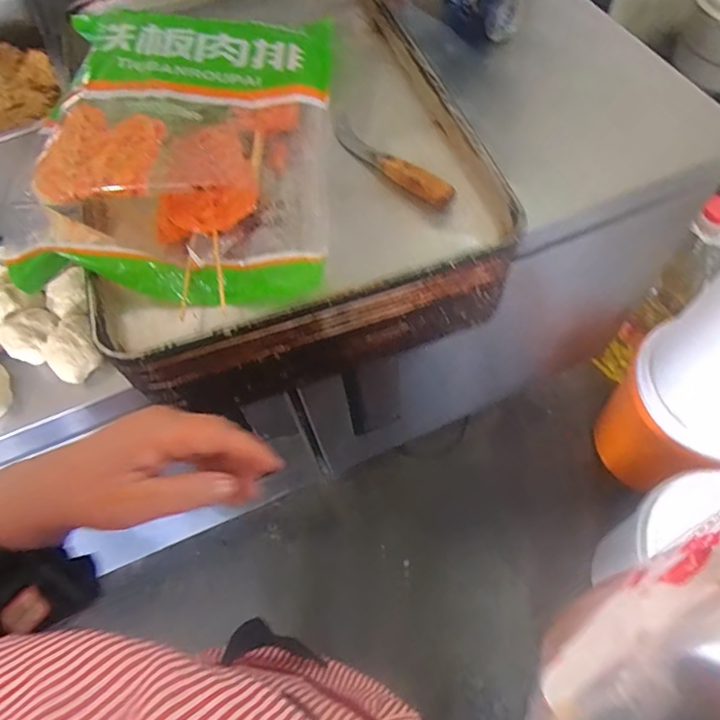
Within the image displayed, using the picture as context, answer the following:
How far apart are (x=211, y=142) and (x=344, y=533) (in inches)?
40.02

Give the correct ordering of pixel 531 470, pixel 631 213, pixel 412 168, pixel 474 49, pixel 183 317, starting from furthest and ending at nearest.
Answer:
pixel 531 470, pixel 474 49, pixel 631 213, pixel 412 168, pixel 183 317

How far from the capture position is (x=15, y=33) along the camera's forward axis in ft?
2.541

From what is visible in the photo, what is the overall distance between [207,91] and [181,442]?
0.429 metres

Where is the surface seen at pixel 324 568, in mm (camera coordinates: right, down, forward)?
(-86, 499, 1291)

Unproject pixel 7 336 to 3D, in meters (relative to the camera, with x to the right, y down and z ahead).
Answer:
(-0.408, -0.027, 0.620)

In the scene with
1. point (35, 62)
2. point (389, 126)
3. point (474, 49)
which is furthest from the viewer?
point (474, 49)

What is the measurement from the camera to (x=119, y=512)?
30.2cm

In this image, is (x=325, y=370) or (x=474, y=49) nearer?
(x=325, y=370)

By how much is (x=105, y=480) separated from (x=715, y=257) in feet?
3.903

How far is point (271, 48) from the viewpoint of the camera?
607 mm

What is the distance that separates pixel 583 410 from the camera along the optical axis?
1402 millimetres

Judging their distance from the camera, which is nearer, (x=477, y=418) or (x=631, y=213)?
(x=631, y=213)

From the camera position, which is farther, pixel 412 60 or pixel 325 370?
pixel 412 60

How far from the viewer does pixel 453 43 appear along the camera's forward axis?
93.7cm

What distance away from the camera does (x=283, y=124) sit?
57.5 cm

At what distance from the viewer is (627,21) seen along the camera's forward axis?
59.16 inches

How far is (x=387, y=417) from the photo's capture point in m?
1.098

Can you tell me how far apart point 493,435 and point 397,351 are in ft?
2.893

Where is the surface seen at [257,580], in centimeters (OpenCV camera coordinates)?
(-24.1, 51.7, 126.3)

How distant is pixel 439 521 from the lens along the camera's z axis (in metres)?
1.330

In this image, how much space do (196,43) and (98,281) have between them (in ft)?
1.016

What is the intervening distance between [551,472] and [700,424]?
49.4 centimetres
